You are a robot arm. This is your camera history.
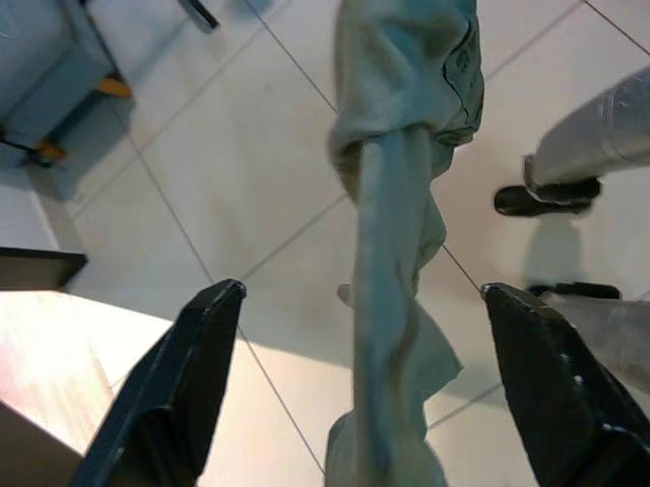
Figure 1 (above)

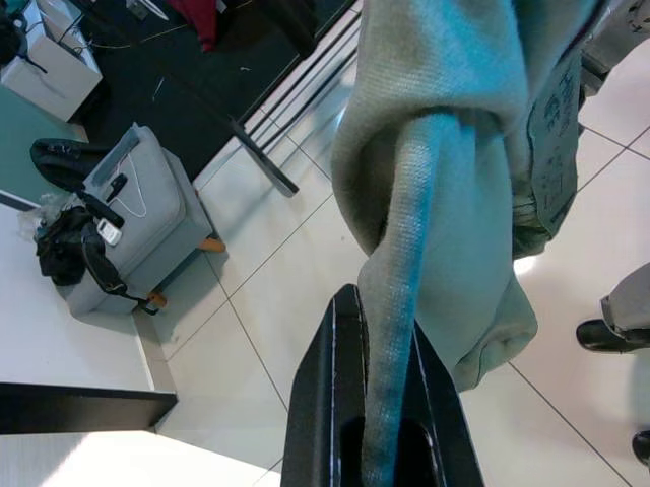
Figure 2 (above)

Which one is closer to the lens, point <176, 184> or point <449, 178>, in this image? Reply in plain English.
It looks like point <449, 178> is nearer.
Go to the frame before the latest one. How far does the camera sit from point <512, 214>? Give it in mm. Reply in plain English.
Its depth is about 903 millimeters.
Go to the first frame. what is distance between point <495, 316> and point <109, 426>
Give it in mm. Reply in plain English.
Around 90 millimeters.
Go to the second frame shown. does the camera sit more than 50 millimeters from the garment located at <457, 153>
yes
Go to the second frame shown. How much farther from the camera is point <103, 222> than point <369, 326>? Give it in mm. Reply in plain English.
Point <103, 222> sits 1147 millimeters further back.
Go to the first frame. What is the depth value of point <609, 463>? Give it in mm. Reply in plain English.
Its depth is about 67 millimeters.
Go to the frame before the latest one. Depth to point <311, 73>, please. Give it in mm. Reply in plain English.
It's roughly 1069 millimeters from the lens.
